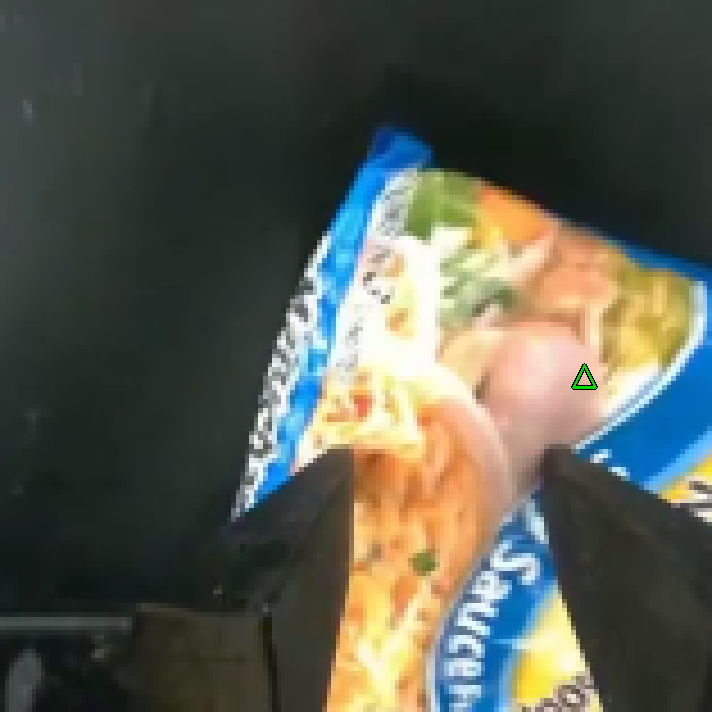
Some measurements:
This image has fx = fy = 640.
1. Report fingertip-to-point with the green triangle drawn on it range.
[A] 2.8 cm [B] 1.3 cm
[A] 2.8 cm
